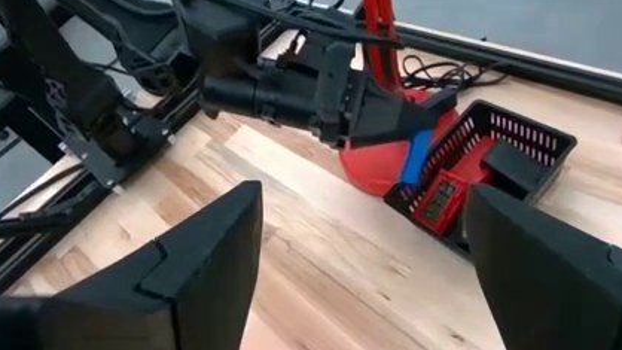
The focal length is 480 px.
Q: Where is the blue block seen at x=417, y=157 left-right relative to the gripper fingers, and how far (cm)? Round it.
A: Right: 8 cm.
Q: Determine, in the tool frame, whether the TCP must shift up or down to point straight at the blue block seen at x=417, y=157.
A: Down.
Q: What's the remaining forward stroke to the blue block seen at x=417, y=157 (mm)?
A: Roughly 302 mm.
